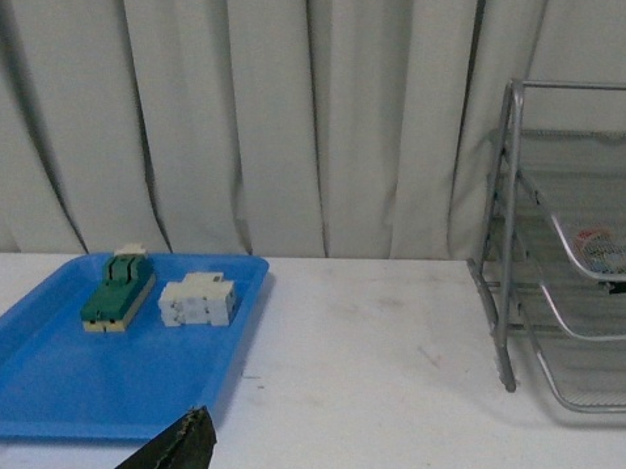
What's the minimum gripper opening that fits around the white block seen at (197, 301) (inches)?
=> approximately 3.3 in
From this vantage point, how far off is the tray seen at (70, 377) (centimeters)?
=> approximately 52.2 cm
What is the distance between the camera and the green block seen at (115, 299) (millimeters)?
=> approximately 585 mm
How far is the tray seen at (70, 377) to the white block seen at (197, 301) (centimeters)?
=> approximately 14.6 cm
